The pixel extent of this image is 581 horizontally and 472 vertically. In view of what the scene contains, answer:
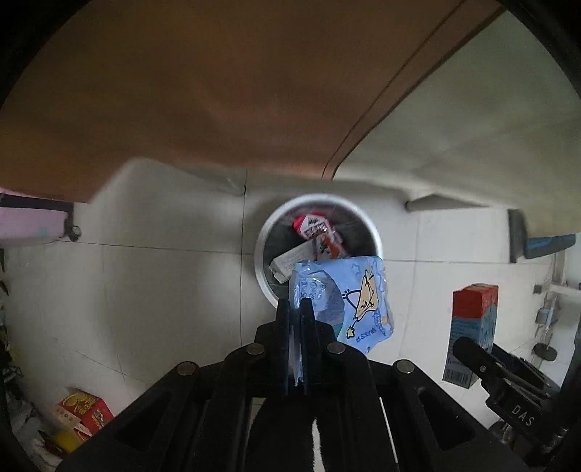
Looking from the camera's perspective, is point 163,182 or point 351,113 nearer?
point 351,113

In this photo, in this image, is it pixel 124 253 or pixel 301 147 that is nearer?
pixel 301 147

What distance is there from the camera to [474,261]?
694 mm

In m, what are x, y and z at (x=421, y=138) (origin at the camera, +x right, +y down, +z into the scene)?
(0.072, -0.060, 0.099)

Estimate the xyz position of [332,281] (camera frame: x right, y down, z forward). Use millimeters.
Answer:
(22, 19, 122)

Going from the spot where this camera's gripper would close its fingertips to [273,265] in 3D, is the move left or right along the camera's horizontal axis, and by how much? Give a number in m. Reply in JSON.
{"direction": "left", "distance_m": 0.038}

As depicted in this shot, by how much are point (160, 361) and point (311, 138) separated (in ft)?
2.961

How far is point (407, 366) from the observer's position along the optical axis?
0.208ft

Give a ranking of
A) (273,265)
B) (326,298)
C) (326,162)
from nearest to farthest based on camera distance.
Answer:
(326,298) < (326,162) < (273,265)

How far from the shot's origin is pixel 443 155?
0.113 metres

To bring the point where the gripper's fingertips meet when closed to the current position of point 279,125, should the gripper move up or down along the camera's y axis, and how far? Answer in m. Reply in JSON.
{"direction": "up", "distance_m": 0.098}

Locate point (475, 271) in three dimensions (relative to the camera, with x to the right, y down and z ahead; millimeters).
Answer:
(765, 102, 698)

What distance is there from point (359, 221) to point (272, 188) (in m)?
0.327

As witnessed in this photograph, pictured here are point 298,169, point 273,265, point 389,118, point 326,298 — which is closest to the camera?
point 389,118

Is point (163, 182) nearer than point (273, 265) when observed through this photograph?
No

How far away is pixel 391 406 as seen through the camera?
2.19 inches

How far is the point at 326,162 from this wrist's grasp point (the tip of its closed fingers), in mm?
108

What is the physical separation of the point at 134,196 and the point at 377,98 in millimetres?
814

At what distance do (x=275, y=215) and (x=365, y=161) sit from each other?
27.5cm

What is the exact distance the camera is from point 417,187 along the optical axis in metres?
0.201

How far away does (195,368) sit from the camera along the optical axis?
0.211 ft

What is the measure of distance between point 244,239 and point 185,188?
0.840 ft

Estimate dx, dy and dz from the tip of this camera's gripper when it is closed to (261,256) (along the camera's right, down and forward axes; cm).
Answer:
(-5.7, -1.7, 29.0)

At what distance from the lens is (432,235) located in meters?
0.672

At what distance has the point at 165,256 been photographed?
0.642 metres

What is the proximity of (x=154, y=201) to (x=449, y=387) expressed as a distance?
153.0cm

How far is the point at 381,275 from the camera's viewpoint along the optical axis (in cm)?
12.5
